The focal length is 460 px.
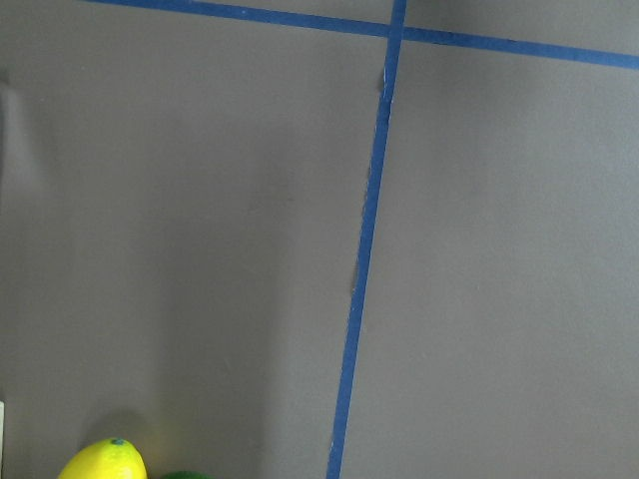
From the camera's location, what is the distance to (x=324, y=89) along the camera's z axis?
0.36 m

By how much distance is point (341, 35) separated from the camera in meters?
0.36

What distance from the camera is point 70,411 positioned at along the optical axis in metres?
0.36

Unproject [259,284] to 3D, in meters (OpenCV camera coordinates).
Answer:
(-0.048, 0.037, 0.360)

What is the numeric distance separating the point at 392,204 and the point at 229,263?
5.33 inches

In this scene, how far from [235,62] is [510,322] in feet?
0.96

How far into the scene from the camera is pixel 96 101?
36.2 cm

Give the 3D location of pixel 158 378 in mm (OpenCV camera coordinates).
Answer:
(-127, 110, 362)

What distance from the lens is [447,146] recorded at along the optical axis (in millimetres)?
355

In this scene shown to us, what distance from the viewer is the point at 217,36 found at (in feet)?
1.18

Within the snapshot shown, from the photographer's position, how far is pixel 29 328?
364 millimetres

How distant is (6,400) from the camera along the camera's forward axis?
1.193ft

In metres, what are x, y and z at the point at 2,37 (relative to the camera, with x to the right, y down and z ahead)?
(-0.253, -0.160, 0.364)

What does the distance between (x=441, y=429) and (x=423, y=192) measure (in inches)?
7.26

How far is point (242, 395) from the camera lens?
1.181 feet

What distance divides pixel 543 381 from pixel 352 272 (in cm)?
16.9

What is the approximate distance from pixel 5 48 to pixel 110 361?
26.2 centimetres

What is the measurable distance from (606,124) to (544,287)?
0.13 meters
